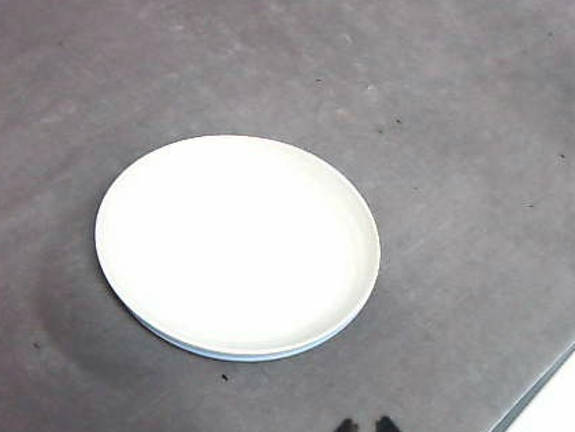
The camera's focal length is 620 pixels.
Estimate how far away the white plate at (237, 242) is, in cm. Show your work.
Physical size ≈ 20.3 cm
Edges: (96, 248), (379, 248)
Size in pixels = 379 - 96 = 283 px
Depth = focal length * physical size / size in pixels = 620 * 20.3 / 283 = 44.5 cm
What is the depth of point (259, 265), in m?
0.47
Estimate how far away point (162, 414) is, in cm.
40.7
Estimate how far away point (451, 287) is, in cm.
50.5
